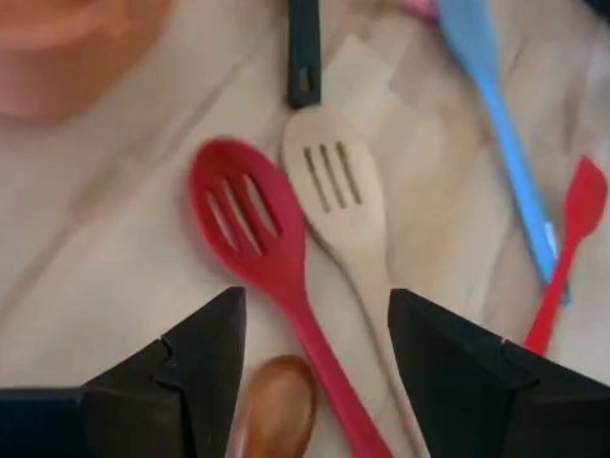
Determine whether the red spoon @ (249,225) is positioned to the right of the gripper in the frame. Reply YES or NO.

NO

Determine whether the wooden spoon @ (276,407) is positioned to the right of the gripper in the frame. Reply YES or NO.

NO

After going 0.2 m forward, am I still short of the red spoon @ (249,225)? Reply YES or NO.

NO

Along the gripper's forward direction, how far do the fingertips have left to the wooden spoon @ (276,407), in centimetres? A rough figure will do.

6 cm

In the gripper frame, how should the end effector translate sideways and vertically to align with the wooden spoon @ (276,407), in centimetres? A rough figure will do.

left by 1 cm, down by 9 cm

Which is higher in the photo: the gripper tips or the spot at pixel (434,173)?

the spot at pixel (434,173)

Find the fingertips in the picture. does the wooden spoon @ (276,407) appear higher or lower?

lower

